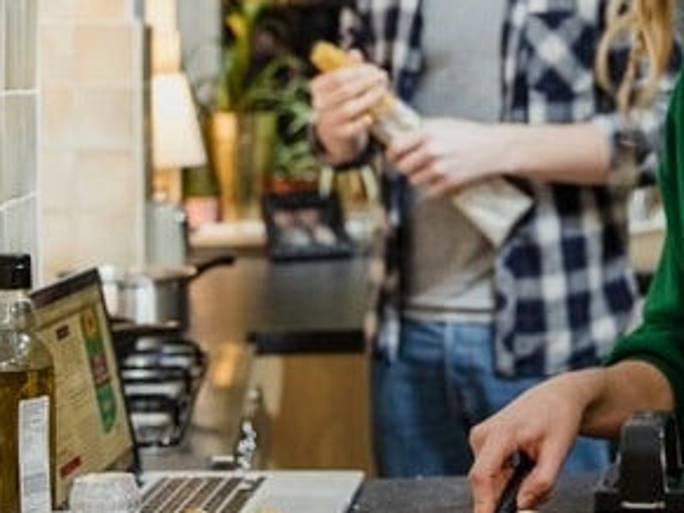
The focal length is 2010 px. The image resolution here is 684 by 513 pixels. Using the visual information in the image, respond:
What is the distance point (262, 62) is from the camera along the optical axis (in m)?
5.40

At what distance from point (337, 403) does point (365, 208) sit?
1.75m

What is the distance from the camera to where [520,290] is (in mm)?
2998

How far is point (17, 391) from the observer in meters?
1.73

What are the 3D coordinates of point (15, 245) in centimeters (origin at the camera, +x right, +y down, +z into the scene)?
(-32, -1, 203)

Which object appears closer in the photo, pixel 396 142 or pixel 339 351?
pixel 396 142

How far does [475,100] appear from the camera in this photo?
315 centimetres

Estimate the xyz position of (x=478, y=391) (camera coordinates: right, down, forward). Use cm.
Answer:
(21, 21, 309)

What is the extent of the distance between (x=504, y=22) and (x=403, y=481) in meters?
1.17

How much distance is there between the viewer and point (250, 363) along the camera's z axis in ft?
10.6

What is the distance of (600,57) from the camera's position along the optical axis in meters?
2.85

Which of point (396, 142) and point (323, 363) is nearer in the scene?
point (396, 142)

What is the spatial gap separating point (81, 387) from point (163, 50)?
2928 mm

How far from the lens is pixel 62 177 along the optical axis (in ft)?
12.9

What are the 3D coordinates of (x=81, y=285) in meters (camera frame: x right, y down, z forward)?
(-0.25, 0.03, 1.98)

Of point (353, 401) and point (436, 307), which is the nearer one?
point (436, 307)

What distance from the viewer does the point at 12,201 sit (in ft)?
6.63

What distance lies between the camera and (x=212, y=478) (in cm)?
207

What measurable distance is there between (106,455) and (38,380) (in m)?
0.24

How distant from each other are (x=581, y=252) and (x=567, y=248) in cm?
3

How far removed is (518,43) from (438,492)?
1.15m
